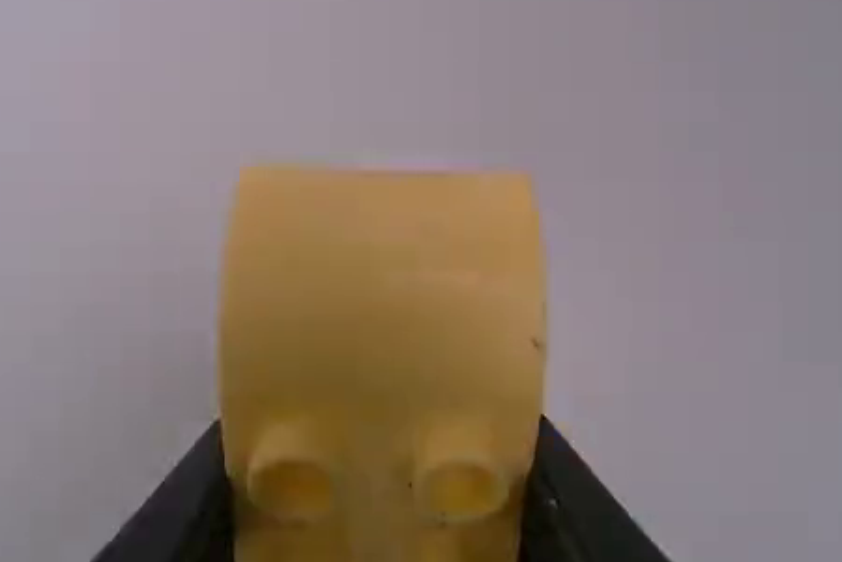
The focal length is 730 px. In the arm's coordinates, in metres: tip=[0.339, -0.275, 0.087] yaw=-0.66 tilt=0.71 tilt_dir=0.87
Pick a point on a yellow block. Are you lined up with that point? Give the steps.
Yellow block: pixel (384, 304)
Going straight down, the gripper lands at: (379, 454)
Gap right in the image ≈ 0.000 m
Gap up in the image ≈ 0.016 m
Image right, in the arm's axes = (cos(yaw), sin(yaw)) = (cos(-0.66), sin(-0.66)) = (0.790, -0.613)
Image up, in the arm's axes = (-sin(yaw), cos(yaw)) = (0.613, 0.790)
Move = gap right × image right + gap up × image up = 0.000 × (0.790, -0.613) + 0.016 × (0.613, 0.790) = (0.010, 0.013) m
Goal = tip + move = (0.339, -0.275) + (0.010, 0.013) = (0.349, -0.262) m
Length of the move = √(0.010² + 0.013²) = 0.016 m
Lined up (within 0.02 m)? 0.016 < 0.02, so yes
